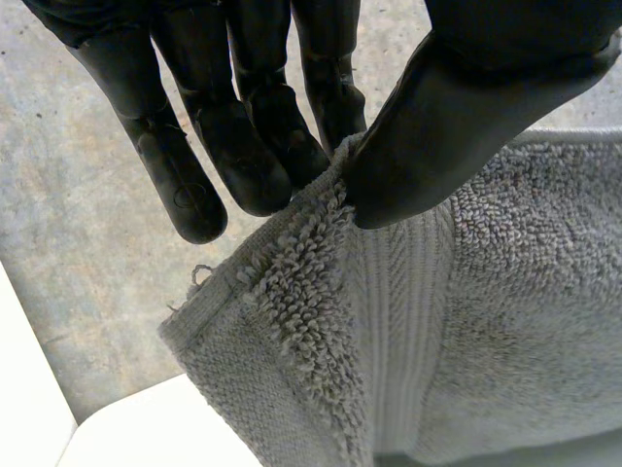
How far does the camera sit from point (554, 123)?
It's roughly 85 cm from the lens.
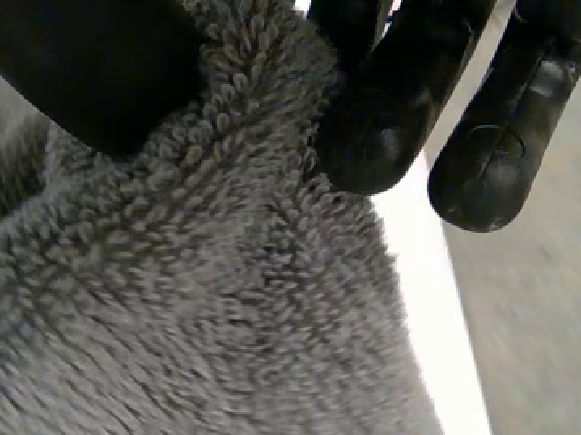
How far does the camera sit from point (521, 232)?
It's roughly 70 cm from the lens.
